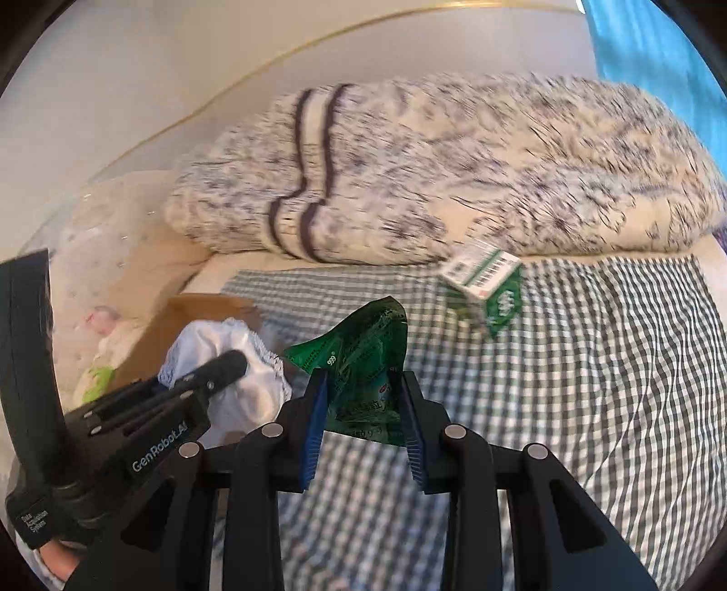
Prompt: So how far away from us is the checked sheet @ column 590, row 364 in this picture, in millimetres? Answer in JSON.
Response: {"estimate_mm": 255}

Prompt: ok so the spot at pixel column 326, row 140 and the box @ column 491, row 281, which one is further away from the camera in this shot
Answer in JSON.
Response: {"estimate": "spot at pixel column 326, row 140"}

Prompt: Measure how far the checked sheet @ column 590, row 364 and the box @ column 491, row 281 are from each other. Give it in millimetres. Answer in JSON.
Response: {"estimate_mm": 170}

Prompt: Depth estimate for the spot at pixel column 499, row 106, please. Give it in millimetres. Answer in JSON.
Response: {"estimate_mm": 470}

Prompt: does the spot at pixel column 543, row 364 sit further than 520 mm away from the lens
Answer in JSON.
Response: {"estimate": false}

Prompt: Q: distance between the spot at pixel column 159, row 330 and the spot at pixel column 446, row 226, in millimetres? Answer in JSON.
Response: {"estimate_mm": 512}

